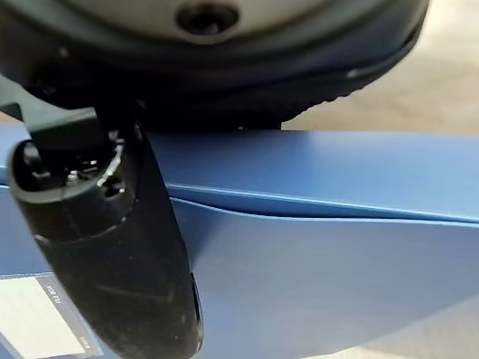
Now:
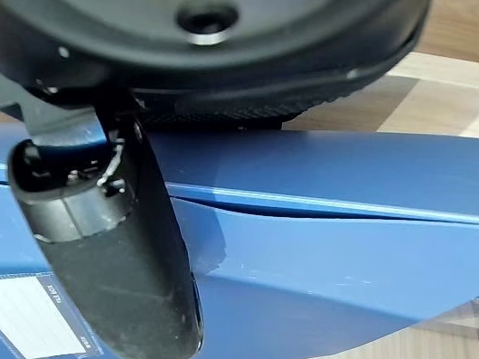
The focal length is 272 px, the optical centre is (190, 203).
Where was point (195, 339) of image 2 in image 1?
on the gripper
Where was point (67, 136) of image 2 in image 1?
moved
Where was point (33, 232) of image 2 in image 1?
on the gripper
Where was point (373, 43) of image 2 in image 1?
on the gripper
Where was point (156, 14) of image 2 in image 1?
moved
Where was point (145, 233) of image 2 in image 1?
on the gripper
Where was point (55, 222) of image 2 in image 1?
moved
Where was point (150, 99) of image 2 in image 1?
on the gripper
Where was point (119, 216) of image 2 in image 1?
moved
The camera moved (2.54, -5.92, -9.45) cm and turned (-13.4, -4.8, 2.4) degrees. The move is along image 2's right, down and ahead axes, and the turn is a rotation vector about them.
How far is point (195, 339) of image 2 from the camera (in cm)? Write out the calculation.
Match in image 1: it moves with the camera, so can't triangulate
Depth: about 9.7 cm
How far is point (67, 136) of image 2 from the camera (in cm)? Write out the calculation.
Match in image 1: it moved, so can't triangulate
Depth: about 6.2 cm
